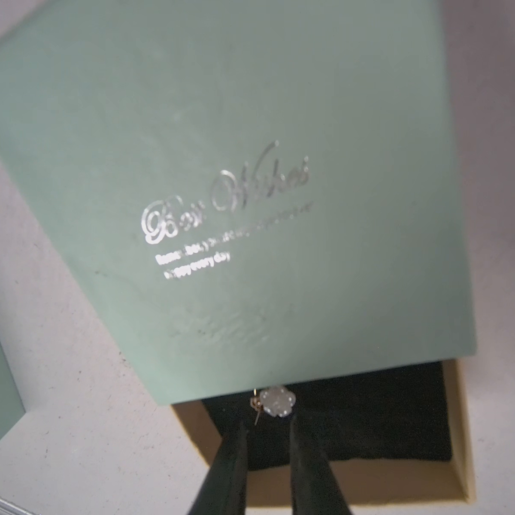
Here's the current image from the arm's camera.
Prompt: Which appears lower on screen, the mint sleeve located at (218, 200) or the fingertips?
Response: the fingertips

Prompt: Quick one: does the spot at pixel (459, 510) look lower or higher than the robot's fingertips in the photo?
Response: lower

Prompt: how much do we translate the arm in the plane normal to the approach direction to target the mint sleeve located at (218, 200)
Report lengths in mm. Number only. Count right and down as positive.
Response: (-10, -71)

